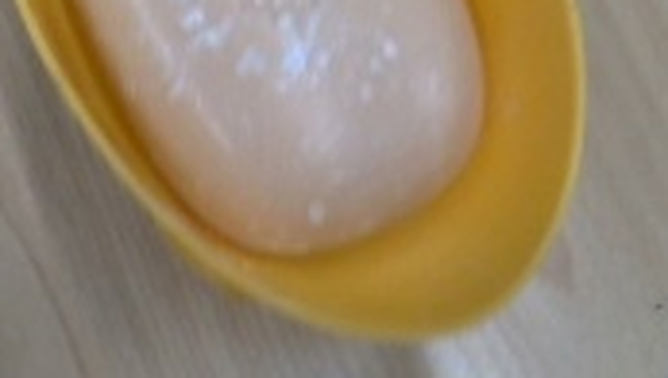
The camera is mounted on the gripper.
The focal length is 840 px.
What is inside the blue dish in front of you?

The dish is yellow, not blue, and it holds a smooth, shiny, pale pinkish thing.

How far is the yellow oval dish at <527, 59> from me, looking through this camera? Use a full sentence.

The depth of the yellow oval dish at <527, 59> is 0.136 m.

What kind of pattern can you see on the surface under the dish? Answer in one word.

Woodgrain

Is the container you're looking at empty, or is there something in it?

It isn't empty; a pale, rounded thing is lying in it.

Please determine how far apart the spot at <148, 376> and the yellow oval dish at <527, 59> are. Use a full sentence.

The distance separating the spot at <148, 376> and the yellow oval dish at <527, 59> is roughly 0.089 m.

